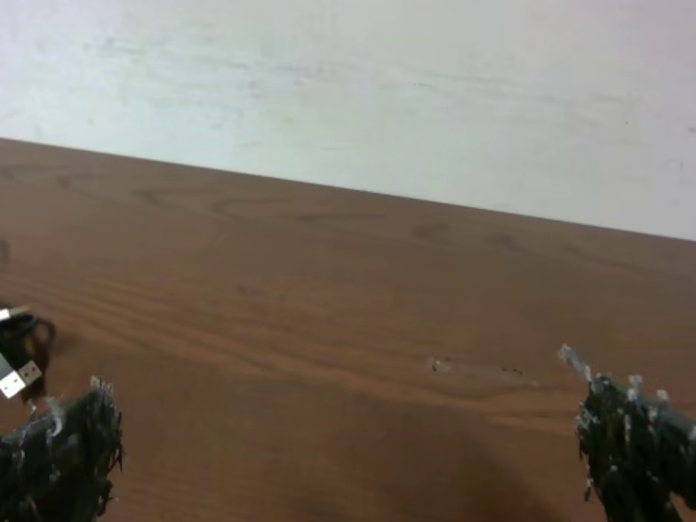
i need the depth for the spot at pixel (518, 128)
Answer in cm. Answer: About 54.8 centimeters
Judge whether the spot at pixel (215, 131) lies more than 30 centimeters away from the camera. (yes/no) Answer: Yes
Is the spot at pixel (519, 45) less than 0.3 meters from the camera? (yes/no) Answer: No
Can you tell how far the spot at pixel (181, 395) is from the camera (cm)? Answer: About 30.4 centimeters
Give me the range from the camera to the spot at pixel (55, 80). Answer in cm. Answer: About 61.2 centimeters
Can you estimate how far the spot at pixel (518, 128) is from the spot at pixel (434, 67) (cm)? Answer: About 12.0 centimeters
